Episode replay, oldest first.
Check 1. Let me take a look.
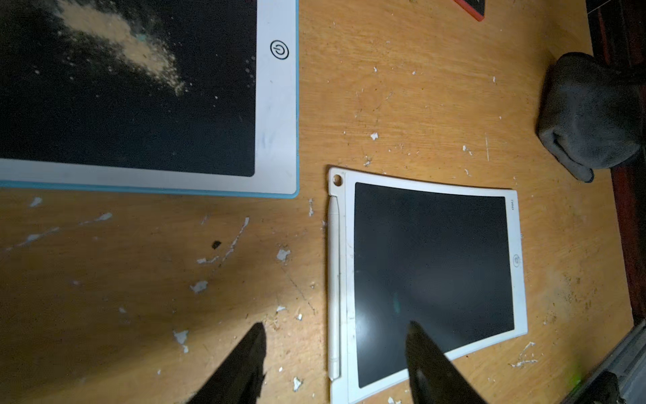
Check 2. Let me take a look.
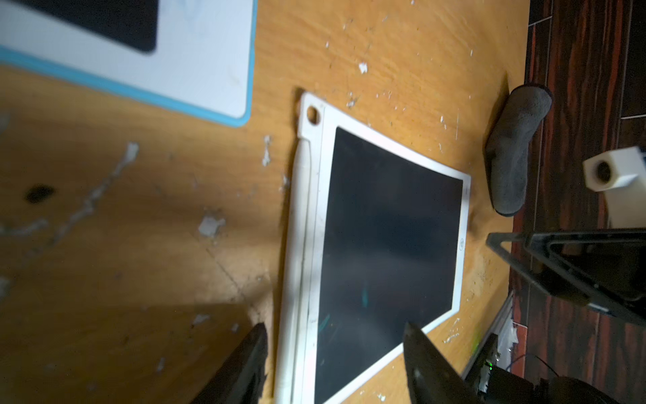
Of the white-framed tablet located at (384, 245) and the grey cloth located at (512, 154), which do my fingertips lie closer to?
the white-framed tablet

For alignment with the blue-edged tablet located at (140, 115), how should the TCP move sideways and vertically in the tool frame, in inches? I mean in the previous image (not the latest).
left 4.1 in, up 2.9 in

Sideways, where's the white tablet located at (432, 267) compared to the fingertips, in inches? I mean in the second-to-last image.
right 3.7 in

